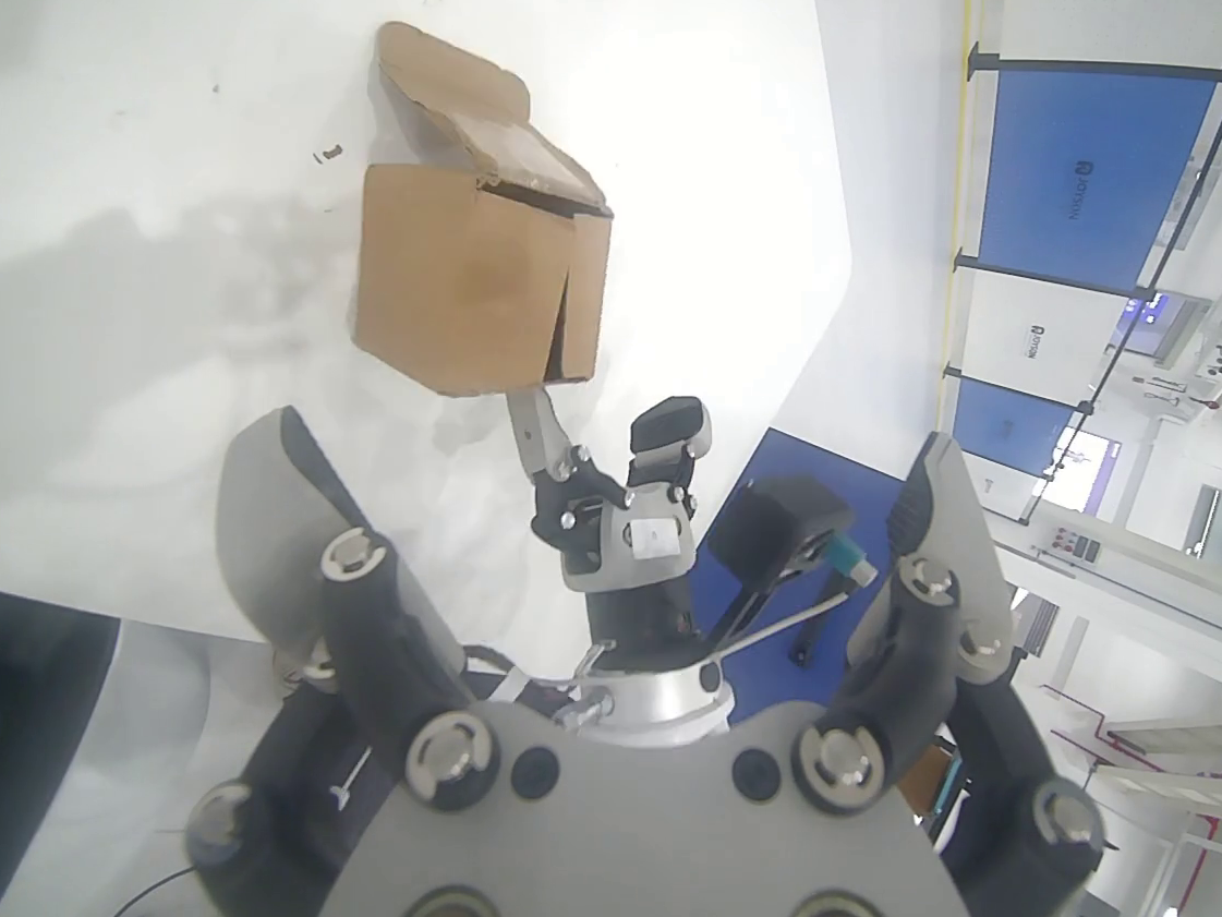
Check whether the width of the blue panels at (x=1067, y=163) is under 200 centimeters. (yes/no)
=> yes
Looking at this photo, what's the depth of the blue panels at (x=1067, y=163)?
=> 270.0 centimeters
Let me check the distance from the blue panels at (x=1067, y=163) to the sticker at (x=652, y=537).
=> 359.8 centimeters
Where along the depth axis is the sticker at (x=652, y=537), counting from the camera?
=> 27.2 centimeters
